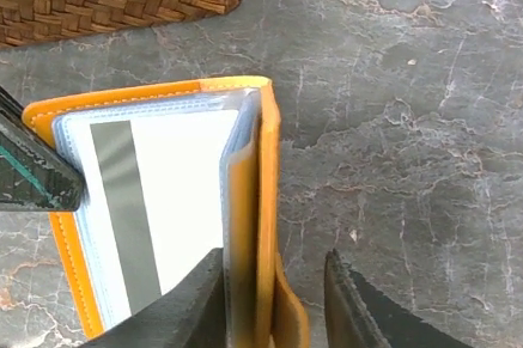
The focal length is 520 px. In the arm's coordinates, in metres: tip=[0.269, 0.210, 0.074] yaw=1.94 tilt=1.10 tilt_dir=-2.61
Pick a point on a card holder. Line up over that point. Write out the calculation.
Card holder: at (268, 324)
Going straight down, the gripper lands at: (276, 258)
Offset right in the picture ≈ -0.002 m
Offset up in the picture ≈ -0.020 m
Picture right, in the arm's axes = (cos(yaw), sin(yaw)) = (cos(1.94), sin(1.94)) = (-0.361, 0.933)
Picture up, in the arm's axes = (-sin(yaw), cos(yaw)) = (-0.933, -0.361)
Move = offset right × picture right + offset up × picture up = -0.002 × (-0.361, 0.933) + (-0.020) × (-0.933, -0.361) = (0.019, 0.005) m
New position = tip + move = (0.269, 0.210) + (0.019, 0.005) = (0.288, 0.215) m
Distance to move = √(0.019² + 0.005²) = 0.01965 m
Lined up already (within 0.02 m)? 0.01965 < 0.02, so yes
